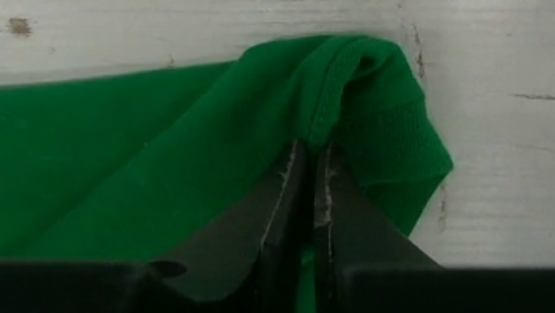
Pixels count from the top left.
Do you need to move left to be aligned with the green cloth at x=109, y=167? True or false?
True.
